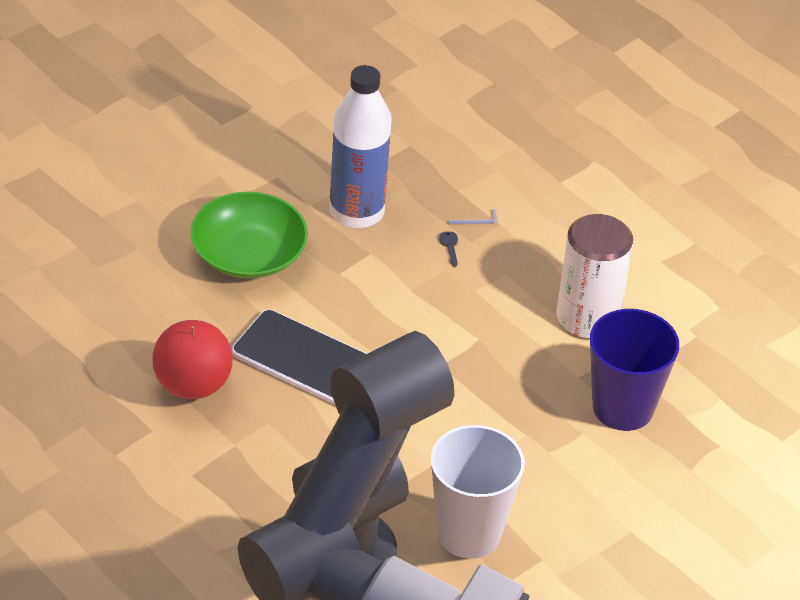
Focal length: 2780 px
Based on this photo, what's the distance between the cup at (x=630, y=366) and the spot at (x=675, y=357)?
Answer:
Around 0.09 m.
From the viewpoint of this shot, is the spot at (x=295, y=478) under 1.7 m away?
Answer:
No.
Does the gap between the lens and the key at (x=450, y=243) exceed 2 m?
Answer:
Yes.
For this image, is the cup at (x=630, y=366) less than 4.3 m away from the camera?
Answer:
Yes.
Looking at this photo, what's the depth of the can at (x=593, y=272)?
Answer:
Around 2.77 m.
